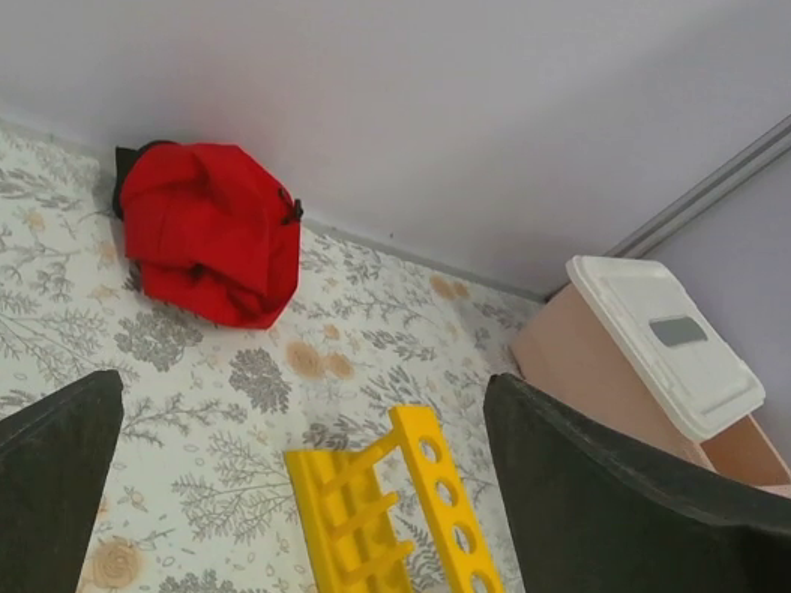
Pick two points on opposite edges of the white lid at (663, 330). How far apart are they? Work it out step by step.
Physical size ~ 20.9 cm
Endpoints: (608, 258), (732, 422)
Size in pixels = sqrt((732 - 608)**2 + (422 - 258)**2) = 206 px
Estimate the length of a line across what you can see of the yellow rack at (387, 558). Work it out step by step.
Physical size ~ 11.8 cm
Endpoints: (317, 586), (477, 524)
Size in pixels = sqrt((477 - 317)**2 + (586 - 524)**2) = 172 px
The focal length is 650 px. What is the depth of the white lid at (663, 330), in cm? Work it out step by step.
Distance = focal length * physical size / size in pixels = 650 * 20.9 / 206 = 65.9 cm
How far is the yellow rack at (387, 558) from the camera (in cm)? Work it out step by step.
Distance = focal length * physical size / size in pixels = 650 * 11.8 / 172 = 44.6 cm
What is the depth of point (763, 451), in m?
0.71
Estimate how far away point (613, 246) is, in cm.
94.5
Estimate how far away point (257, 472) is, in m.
0.47
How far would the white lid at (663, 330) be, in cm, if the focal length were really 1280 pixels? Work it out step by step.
Distance = focal length * physical size / size in pixels = 1280 * 20.9 / 206 = 129.9 cm
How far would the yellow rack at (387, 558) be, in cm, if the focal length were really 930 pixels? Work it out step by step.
Distance = focal length * physical size / size in pixels = 930 * 11.8 / 172 = 63.8 cm
